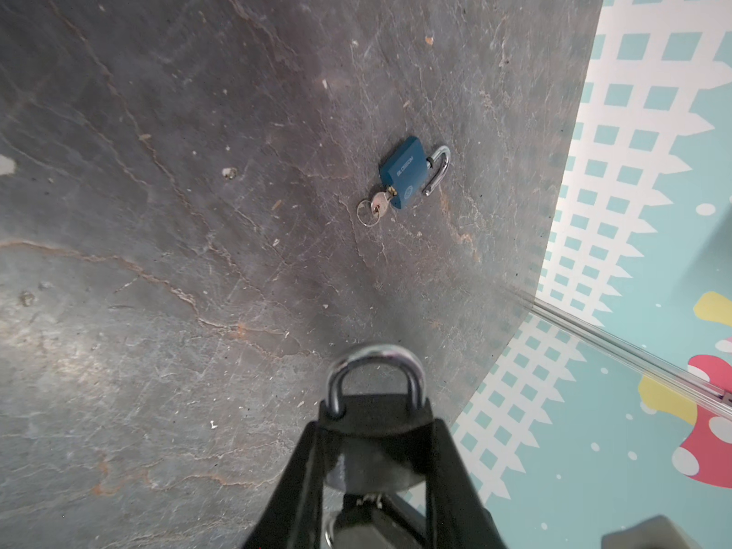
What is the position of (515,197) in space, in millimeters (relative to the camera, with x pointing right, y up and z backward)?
(210, 101, -424)

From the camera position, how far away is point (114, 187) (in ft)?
0.40

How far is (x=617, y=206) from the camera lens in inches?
21.87

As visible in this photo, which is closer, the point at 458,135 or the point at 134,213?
the point at 134,213

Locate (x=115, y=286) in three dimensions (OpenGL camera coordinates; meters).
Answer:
(-0.110, -0.005, -0.135)

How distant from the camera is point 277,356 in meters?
0.22

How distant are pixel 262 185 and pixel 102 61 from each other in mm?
73

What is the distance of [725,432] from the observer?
61.9cm

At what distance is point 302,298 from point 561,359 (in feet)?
2.65

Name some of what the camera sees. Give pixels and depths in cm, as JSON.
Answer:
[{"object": "blue padlock", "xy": [404, 172], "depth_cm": 21.5}, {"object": "black padlock", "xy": [376, 415], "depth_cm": 8.9}]

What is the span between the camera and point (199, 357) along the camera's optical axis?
0.587 feet

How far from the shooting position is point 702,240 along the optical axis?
0.50 meters

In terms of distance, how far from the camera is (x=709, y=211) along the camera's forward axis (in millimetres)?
465

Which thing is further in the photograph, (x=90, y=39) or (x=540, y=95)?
(x=540, y=95)

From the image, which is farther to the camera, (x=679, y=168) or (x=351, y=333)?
(x=679, y=168)

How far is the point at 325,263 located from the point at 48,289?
137 mm

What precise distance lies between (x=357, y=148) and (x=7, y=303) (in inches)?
6.83

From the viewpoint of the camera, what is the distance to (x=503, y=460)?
0.69 m
